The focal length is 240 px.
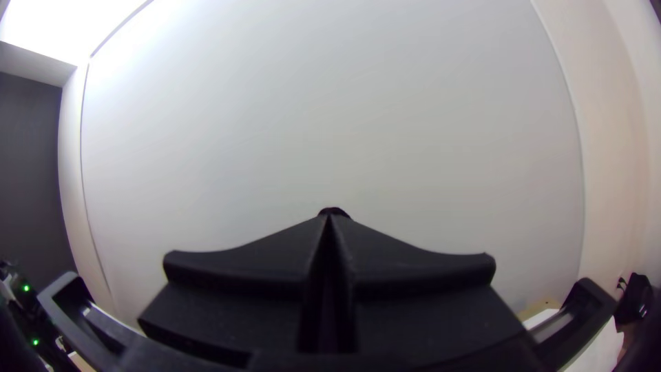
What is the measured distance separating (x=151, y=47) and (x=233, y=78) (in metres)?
0.431

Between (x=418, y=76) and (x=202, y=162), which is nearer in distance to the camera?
(x=418, y=76)

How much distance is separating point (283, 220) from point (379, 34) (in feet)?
1.515

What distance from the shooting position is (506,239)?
0.423m

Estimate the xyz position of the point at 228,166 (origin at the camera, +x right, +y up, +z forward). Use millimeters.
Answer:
(-234, -19, 506)

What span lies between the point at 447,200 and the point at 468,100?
222 mm

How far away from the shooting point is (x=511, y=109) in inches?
16.93

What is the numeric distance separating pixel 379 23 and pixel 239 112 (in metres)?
0.381

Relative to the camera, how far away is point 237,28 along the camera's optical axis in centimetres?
52.1

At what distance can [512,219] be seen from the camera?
1.388ft

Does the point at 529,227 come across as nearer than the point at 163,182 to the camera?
Yes

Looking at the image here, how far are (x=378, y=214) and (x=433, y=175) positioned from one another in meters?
0.139

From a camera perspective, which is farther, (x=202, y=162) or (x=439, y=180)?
(x=202, y=162)

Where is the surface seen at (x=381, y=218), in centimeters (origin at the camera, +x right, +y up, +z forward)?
(10.2, -12.3, 46.1)

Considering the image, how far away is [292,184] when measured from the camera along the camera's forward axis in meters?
0.485

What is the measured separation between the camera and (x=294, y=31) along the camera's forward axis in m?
0.499

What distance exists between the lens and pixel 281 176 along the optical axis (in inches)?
19.24

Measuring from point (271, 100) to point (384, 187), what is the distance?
301 mm

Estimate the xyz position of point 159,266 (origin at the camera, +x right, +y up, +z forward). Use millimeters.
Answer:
(-529, -333, 528)

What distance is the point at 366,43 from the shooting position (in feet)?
1.560

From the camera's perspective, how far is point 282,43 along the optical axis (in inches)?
19.72
